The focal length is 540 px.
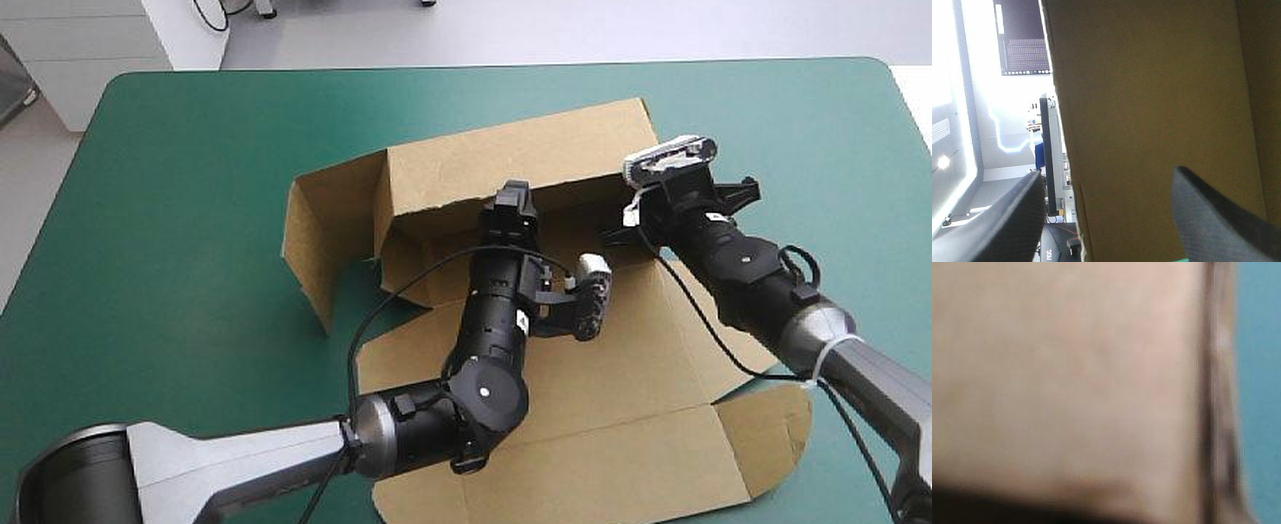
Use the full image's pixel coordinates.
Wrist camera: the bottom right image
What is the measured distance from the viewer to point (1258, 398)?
29.7cm

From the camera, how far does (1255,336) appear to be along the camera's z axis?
1.055 ft

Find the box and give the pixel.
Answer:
(1008, 264)

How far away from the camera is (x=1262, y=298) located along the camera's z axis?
0.340 meters

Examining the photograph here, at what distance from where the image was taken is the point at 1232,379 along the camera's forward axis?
0.972 ft
